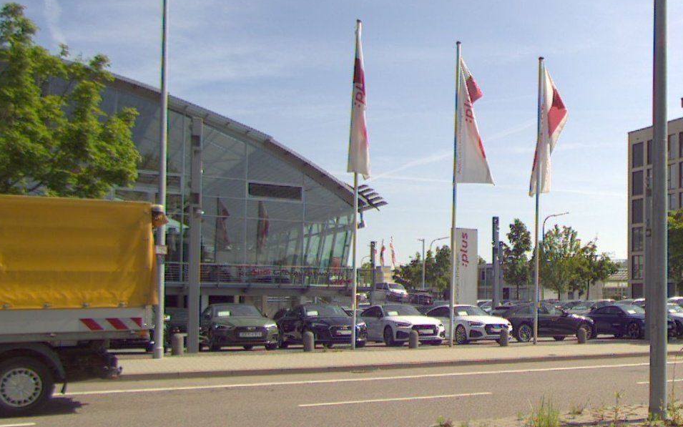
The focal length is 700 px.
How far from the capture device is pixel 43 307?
909 cm

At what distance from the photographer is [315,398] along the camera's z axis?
952 cm

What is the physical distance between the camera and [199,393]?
1068 cm

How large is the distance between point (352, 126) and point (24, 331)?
39.2 ft

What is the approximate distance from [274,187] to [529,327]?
87.9 feet

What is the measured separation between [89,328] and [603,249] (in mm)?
49729

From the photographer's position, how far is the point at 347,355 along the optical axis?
1602 cm

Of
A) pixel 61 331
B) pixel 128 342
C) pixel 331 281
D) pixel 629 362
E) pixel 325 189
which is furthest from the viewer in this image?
pixel 325 189

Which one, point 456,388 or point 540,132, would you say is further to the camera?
point 540,132

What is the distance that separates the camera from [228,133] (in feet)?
125

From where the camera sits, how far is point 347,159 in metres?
19.7

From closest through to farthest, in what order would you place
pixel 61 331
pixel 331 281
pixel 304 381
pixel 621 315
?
pixel 61 331
pixel 304 381
pixel 621 315
pixel 331 281

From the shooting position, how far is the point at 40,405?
369 inches

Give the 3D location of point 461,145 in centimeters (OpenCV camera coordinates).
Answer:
(362, -197, 2102)

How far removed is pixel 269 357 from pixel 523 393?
7507mm

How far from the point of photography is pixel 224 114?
3653 centimetres

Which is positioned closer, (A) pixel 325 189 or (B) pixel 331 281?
(B) pixel 331 281

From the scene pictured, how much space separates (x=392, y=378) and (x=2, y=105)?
384 inches

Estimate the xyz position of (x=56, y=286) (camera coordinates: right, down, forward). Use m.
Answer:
(-3.36, 0.87, 9.19)

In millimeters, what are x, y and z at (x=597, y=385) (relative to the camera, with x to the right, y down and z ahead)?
(3873, 2505, 10075)

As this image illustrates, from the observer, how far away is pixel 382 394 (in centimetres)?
981

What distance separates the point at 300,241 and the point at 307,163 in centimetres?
400

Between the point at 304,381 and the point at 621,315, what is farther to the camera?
the point at 621,315
